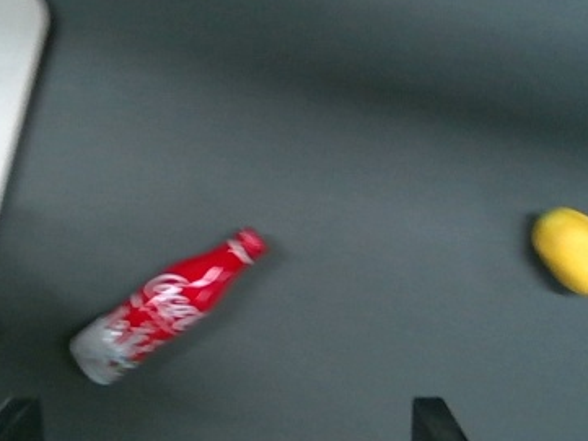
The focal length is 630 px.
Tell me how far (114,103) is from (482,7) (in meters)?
0.352

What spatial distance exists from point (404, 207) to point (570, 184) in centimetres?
15.1

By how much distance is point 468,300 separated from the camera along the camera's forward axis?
23.00 inches

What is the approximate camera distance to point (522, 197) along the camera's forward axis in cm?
58.1

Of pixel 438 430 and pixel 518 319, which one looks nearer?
pixel 438 430

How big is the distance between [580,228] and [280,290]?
0.264m

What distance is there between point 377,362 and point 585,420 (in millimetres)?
195

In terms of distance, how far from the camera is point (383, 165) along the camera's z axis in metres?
0.580

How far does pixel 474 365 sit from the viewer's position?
0.586 metres

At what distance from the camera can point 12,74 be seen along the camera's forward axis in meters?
0.576

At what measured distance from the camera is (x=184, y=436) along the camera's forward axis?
0.589 meters

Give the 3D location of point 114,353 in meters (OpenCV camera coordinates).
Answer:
(-0.156, 0.116, 0.542)

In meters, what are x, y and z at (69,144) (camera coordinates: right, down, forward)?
(-0.212, -0.072, 0.579)

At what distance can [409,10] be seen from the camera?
57.5 centimetres

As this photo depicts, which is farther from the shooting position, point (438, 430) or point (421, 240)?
point (421, 240)

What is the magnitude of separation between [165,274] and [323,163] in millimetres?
174

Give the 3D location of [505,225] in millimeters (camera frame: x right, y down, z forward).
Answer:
(192, 4, 582)

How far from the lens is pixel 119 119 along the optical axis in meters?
0.578

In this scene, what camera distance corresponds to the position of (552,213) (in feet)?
1.830

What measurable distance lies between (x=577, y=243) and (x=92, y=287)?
17.04 inches
